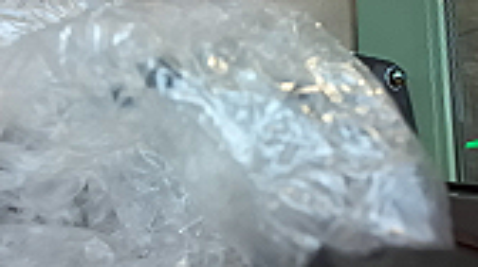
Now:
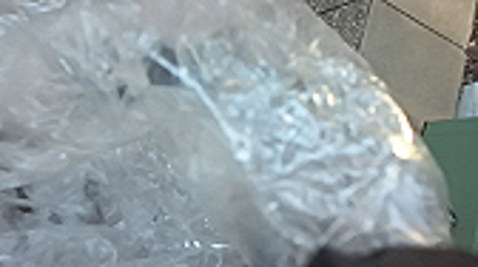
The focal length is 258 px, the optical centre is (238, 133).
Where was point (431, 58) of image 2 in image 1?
out of view
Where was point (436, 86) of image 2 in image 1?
out of view
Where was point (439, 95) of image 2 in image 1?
out of view
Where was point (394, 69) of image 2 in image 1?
out of view
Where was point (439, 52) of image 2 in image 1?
out of view
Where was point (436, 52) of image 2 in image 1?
out of view
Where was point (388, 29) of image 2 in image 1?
out of view
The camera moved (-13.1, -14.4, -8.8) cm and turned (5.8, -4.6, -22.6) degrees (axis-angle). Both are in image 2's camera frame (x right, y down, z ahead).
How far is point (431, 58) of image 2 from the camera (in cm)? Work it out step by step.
Match in image 1: out of view, so can't triangulate
Estimated depth ≈ 122.8 cm
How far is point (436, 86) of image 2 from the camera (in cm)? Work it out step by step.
Match in image 1: out of view, so can't triangulate
Estimated depth ≈ 121.7 cm
